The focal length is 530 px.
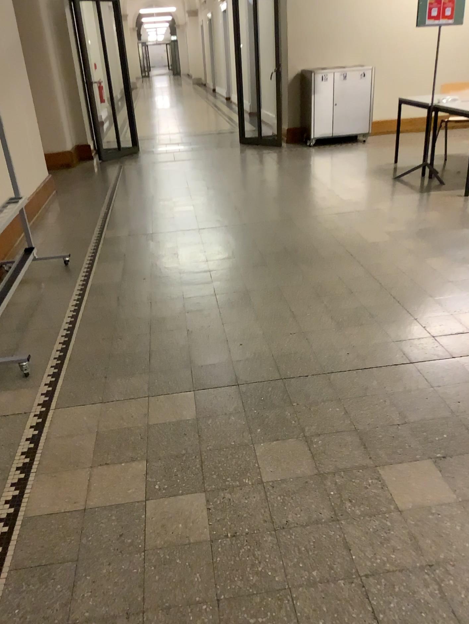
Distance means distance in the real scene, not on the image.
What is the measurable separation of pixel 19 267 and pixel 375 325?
226 cm

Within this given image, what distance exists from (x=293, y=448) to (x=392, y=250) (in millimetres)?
2163

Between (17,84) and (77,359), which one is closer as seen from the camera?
(77,359)

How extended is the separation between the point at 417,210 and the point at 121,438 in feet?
11.2

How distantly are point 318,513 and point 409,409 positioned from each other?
2.17ft

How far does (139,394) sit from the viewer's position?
92.5 inches

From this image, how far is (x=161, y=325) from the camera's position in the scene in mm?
2928

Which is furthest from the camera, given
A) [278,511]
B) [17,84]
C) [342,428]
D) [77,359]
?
[17,84]

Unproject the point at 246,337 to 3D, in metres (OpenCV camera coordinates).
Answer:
(0.06, 0.13, 2.75)

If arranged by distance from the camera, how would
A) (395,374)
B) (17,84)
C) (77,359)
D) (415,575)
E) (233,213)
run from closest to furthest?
(415,575), (395,374), (77,359), (17,84), (233,213)

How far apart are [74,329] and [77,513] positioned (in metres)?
1.38

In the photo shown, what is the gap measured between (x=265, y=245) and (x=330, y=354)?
1.61 metres

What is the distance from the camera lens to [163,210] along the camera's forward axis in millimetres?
4912

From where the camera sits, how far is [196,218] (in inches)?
183

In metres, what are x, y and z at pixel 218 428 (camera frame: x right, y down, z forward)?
(-0.06, 0.46, 2.10)

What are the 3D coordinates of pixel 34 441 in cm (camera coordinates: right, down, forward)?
(-78, 51, 208)

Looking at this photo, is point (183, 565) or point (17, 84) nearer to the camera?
point (183, 565)

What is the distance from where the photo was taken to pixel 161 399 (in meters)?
2.31

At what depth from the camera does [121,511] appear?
174 cm

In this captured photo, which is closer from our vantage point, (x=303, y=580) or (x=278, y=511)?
(x=303, y=580)

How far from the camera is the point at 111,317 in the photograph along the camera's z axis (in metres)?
3.05

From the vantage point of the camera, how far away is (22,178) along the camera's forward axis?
372 centimetres

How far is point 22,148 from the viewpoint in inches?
147
